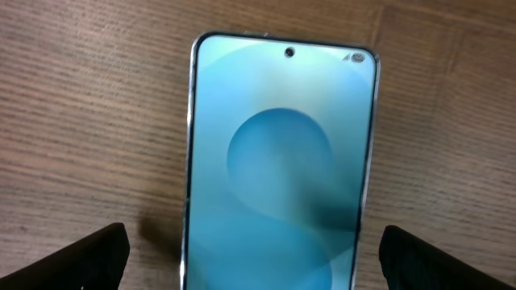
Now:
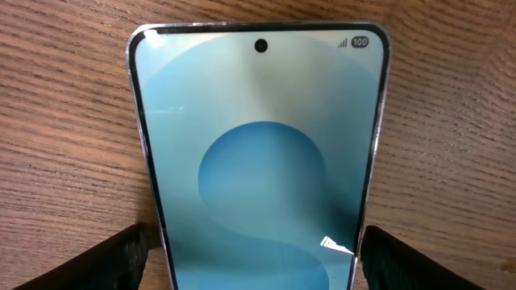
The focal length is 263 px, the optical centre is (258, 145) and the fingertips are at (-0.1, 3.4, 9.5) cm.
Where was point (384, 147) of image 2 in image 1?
[378, 167]
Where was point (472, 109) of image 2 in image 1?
[440, 131]
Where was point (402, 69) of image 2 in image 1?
[381, 105]
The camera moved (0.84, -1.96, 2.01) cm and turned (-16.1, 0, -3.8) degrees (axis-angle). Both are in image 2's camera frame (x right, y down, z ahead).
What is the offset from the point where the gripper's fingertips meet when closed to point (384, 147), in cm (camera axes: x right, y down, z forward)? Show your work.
Same point in image 1: (378, 167)
Lens distortion: small
With the camera's turn undone = (378, 167) rotated by (16.1, 0, 3.8) degrees = (380, 101)
Parallax in y = 101 − 147 = -46 px
Pixels from centre = 101 − 145 = -44 px
Depth = (focal length × move down − pixels from centre × move ahead) ÷ parallax = (263 × (-1.96) − (-44) × 2.01) ÷ (-46) = (-515.48 − (-88.44)) ÷ (-46) = -427.04 ÷ (-46) = 9.3 cm
Right of the camera = (x − centre x) × depth ÷ focal length = (384 − 258) × 9.3 ÷ 263 = 4.5 cm
Down from the camera = (y − centre y) × depth ÷ focal length = (147 − 145) × 9.3 ÷ 263 = 0.1 cm
From the fingertips = (right, down, depth) − fingertips = (4.5, 0.1, 9.3) − (-0.1, 3.4, 9.5) = (4.6, -3.3, -0.2) cm
Would the fingertips close on that exact spot? no
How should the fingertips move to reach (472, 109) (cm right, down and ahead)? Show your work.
Same point in image 1: (440, 131)
Lens distortion: small
With the camera's turn undone = (440, 131) rotated by (16.1, 0, 3.8) degrees = (452, 67)
Parallax in y = 67 − 109 = -42 px
Pixels from centre = 67 − 145 = -78 px
Depth = (focal length × move down − pixels from centre × move ahead) ÷ parallax = (263 × (-1.96) − (-78) × 2.01) ÷ (-42) = (-515.48 − (-156.78)) ÷ (-42) = -358.7 ÷ (-42) = 8.5 cm
Right of the camera = (x − centre x) × depth ÷ focal length = (472 − 258) × 8.5 ÷ 263 = 6.9 cm
Down from the camera = (y − centre y) × depth ÷ focal length = (109 − 145) × 8.5 ÷ 263 = -1.2 cm
From the fingertips = (right, down, depth) − fingertips = (6.9, -1.2, 8.5) − (-0.1, 3.4, 9.5) = (7.0, -4.6, -1.0) cm
Would the fingertips close on that exact spot? no
